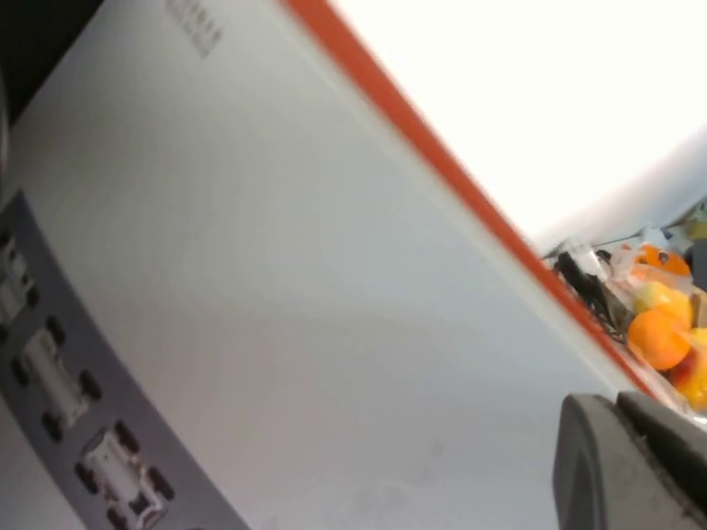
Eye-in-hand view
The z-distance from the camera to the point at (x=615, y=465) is 8.8 cm.
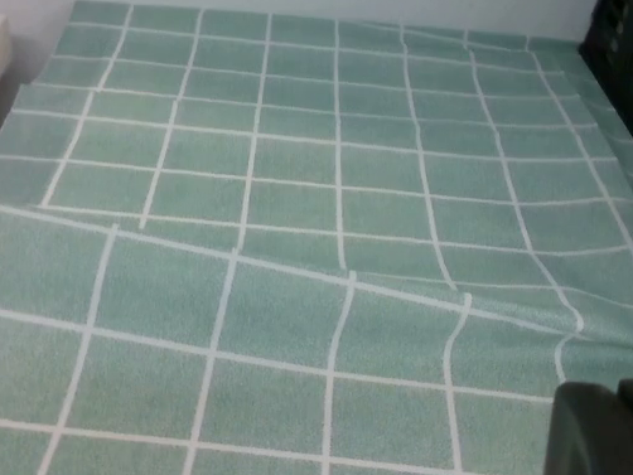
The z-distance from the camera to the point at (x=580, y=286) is 36.6 cm.
